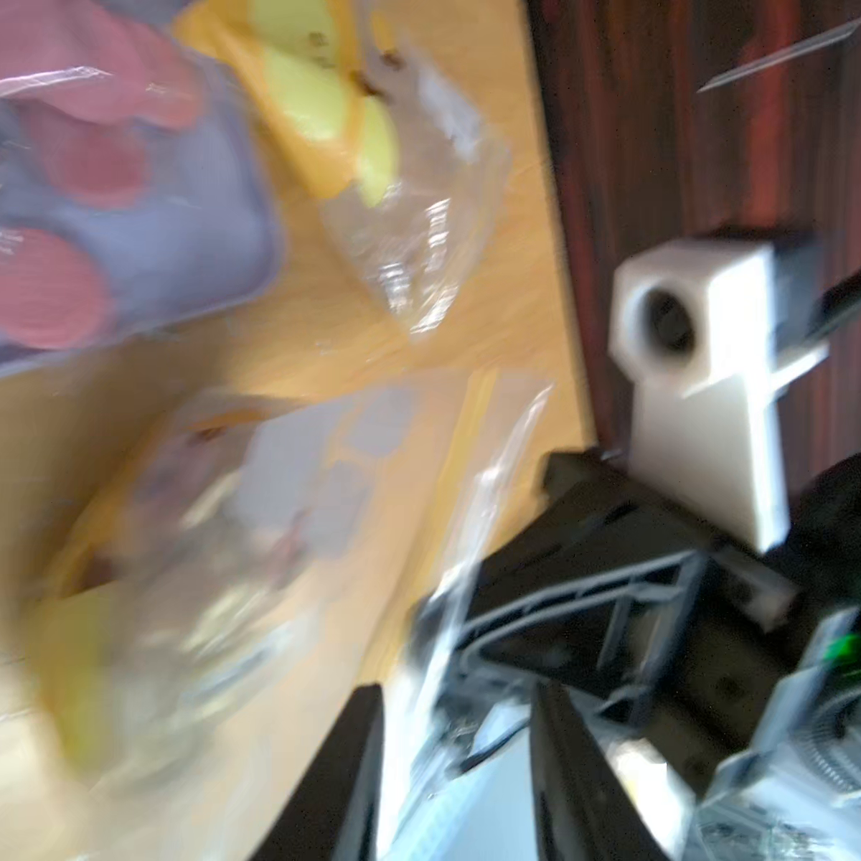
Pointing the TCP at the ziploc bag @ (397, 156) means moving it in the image up.
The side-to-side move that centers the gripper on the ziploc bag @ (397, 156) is 2.9 cm left.
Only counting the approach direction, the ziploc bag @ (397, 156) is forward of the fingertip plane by 24.7 cm.
